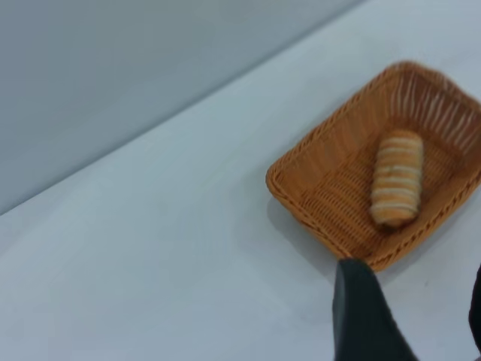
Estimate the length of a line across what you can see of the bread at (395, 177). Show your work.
Physical size ≈ 6.3 cm
Endpoints: (373, 176), (421, 180)
Apparent size = √((421 − 373)² + (180 − 176)²) = 48 px
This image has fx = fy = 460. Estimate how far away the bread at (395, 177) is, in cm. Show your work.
Distance = focal length × physical size ÷ apparent size = 460 × 6.3 ÷ 48 = 60.4 cm
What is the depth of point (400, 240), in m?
0.558
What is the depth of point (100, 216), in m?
0.740
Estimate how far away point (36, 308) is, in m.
0.678
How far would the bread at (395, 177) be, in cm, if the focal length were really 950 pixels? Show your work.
Distance = focal length × physical size ÷ apparent size = 950 × 6.3 ÷ 48 = 124.7 cm
